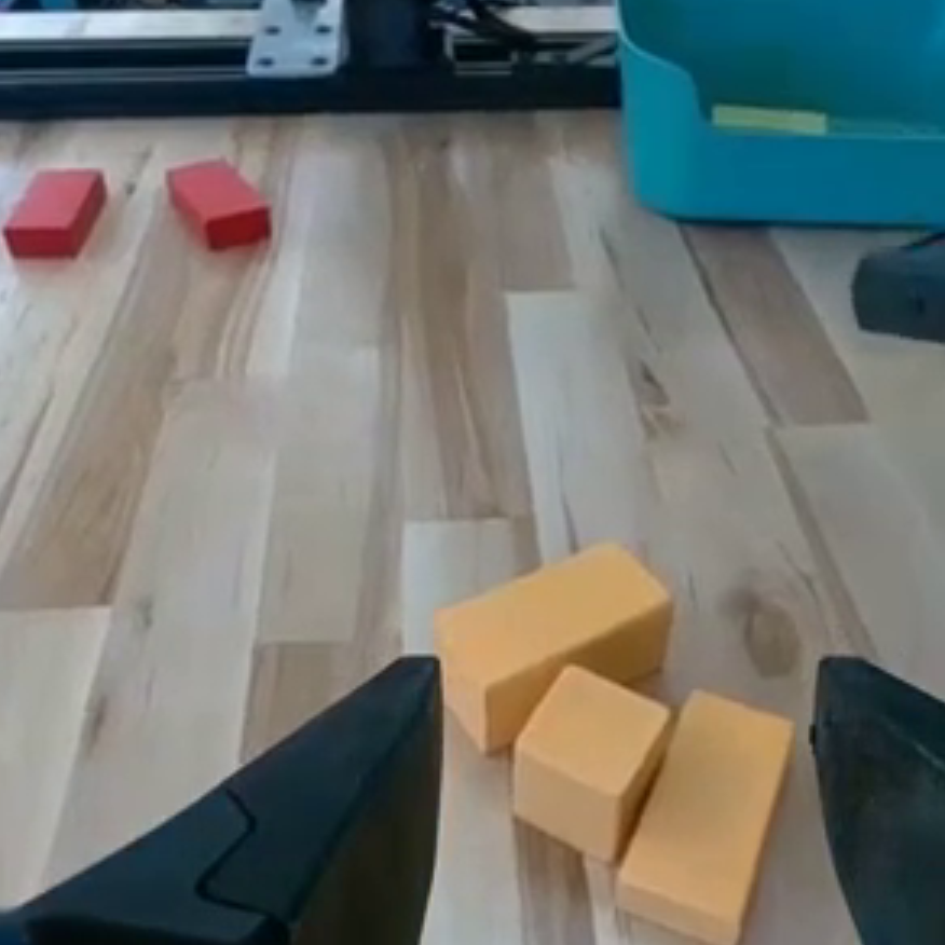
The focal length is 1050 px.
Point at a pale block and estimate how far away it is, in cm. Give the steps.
Position in the image: (590, 742)
Endpoints: (551, 834), (618, 687)
Size in pixels = √((618 − 551)² + (834 − 687)²) = 162 px
Physical size ≈ 3.9 cm
Depth = focal length × physical size ÷ size in pixels = 1050 × 3.9 ÷ 162 = 25.3 cm
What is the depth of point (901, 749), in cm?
8.5
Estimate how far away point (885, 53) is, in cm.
55.9
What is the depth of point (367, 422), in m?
0.39
